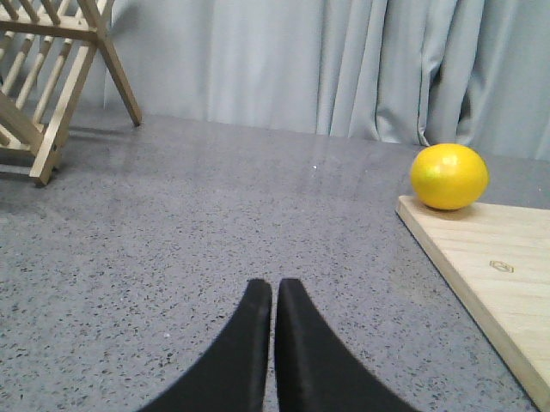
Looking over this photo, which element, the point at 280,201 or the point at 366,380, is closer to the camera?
the point at 366,380

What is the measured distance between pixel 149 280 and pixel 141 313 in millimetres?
35

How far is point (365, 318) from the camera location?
275mm

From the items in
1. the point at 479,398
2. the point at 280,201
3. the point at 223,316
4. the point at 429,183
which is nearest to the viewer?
the point at 479,398

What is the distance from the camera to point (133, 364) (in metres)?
0.218

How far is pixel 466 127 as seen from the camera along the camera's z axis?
758mm

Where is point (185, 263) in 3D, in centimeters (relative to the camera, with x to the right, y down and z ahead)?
(-6.6, 5.5, 31.2)

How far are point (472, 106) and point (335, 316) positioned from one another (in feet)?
1.983

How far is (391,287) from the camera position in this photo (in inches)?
12.28

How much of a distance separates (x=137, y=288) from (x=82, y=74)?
0.289 metres

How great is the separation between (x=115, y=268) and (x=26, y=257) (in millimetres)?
62

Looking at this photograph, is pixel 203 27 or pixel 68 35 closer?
pixel 68 35

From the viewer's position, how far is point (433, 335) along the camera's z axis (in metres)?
0.267

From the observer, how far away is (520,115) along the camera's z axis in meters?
0.773

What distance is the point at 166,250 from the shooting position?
325mm

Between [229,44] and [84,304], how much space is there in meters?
0.557

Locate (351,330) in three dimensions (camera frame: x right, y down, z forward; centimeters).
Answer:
(4.7, 8.7, 26.3)

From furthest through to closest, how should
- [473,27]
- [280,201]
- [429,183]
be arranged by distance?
1. [473,27]
2. [280,201]
3. [429,183]

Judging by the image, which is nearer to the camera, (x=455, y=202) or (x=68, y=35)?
(x=455, y=202)

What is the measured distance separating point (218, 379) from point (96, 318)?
0.208 m

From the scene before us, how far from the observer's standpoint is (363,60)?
70.7 cm

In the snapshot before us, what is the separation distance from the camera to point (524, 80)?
29.79 inches

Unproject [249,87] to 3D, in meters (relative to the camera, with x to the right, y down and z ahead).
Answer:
(-0.045, -0.178, 0.739)
